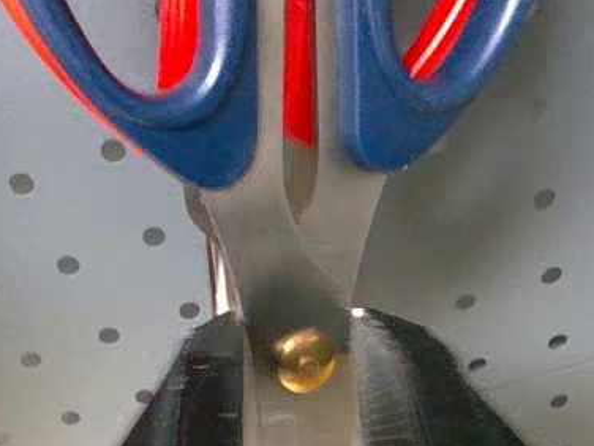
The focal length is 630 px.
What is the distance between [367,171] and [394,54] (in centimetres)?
1.7

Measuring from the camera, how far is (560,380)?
0.196 meters

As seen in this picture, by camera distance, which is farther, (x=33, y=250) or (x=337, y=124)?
(x=33, y=250)

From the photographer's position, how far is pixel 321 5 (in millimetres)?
81

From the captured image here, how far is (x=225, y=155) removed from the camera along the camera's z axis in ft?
0.272

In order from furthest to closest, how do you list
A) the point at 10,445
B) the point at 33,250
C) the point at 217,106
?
the point at 10,445, the point at 33,250, the point at 217,106

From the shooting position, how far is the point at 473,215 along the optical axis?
162 millimetres

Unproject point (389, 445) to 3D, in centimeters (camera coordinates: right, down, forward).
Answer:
(1.2, 2.9, 8.0)

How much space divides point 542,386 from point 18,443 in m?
0.165

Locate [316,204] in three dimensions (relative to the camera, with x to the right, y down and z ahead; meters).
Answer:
(0.003, -0.003, 0.092)

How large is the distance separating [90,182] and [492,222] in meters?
0.101

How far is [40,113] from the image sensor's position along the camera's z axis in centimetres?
13.6

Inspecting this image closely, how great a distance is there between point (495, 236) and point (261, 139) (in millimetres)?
100

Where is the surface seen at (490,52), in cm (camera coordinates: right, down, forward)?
(2.5, -2.2, 8.5)

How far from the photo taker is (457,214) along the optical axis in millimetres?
162

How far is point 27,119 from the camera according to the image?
0.447 feet

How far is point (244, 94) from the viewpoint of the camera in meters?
0.081

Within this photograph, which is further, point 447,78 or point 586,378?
point 586,378

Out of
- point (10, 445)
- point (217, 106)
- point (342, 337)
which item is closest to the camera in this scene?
point (217, 106)

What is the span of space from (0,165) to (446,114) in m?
0.102

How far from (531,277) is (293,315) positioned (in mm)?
100

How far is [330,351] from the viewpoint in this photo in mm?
103

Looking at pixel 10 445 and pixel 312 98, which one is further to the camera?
pixel 10 445
